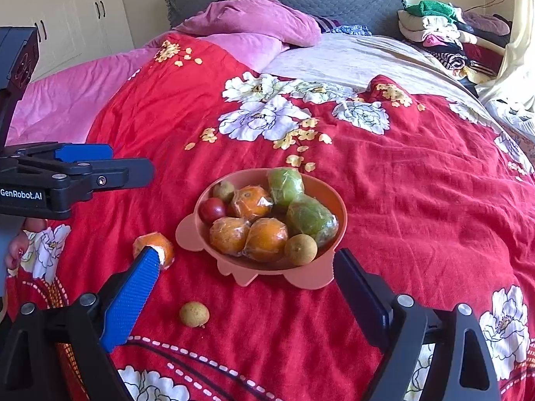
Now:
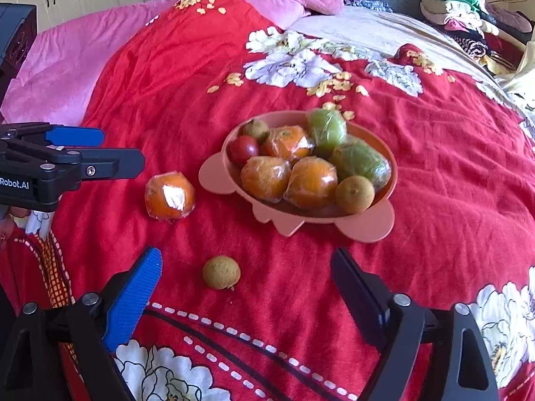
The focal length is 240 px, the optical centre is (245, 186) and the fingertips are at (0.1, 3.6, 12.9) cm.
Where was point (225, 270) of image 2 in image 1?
[196, 313]
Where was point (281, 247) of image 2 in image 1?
[241, 294]
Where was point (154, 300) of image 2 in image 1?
[143, 336]
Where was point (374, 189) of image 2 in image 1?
[317, 245]
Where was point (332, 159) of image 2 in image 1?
[286, 216]
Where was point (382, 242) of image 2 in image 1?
[328, 287]
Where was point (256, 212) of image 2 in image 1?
[220, 267]
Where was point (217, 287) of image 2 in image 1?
[191, 325]
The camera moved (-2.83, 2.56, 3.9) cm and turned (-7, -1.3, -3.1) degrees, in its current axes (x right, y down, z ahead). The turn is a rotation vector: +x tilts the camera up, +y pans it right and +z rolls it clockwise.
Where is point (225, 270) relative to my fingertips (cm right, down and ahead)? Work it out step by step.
Same point in image 1: (196, 313)
Lens distortion: too large to triangulate
Depth ≈ 14.6 cm
Right of the camera ≈ -1.3 cm
Down from the camera ≈ 5.4 cm
From the fingertips = (right, down, depth) − fingertips = (-1.3, 5.4, 14.6) − (0.1, 3.6, 12.9) = (-1.4, 1.8, 1.7) cm
Between the fingers? no
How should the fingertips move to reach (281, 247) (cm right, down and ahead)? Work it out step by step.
Same point in image 1: (241, 294)
Lens distortion: small
With the camera's turn undone = (241, 294) rotated by (7, 1.3, 3.1) degrees = (242, 260)
Parallax in x = 242 − 281 = -39 px
Pixels from centre = 242 − 245 = -3 px
Depth = (focal length × move right − pixels from centre × move ahead) ÷ parallax = (240 × (-2.83) − (-3) × 3.9) ÷ (-39) = (-679.2 − (-11.7)) ÷ (-39) = -667.5 ÷ (-39) = 17.1 cm
Right of the camera ≈ 2.6 cm
Down from the camera ≈ 4.5 cm
From the fingertips = (right, down, depth) − fingertips = (2.6, 4.5, 17.1) − (0.1, 3.6, 12.9) = (2.5, 0.9, 4.2) cm
Between the fingers? no
